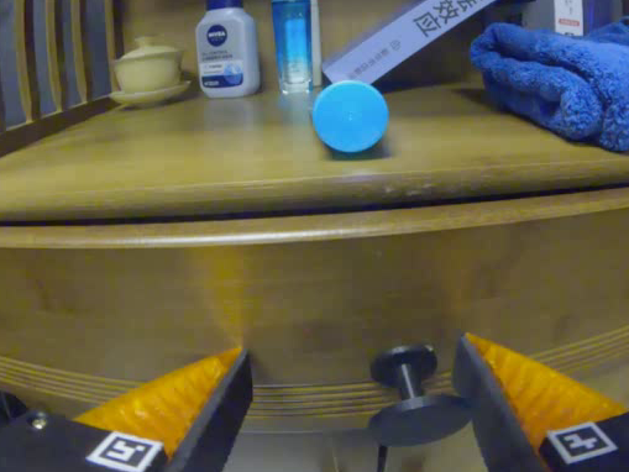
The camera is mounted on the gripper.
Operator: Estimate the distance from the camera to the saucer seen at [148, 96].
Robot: about 35.6 cm
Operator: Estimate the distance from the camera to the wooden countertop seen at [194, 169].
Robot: about 15.9 cm
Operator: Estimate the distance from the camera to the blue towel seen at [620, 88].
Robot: about 13.1 cm
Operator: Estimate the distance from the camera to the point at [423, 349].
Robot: about 14.7 cm
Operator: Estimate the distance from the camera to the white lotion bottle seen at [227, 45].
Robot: about 34.3 cm
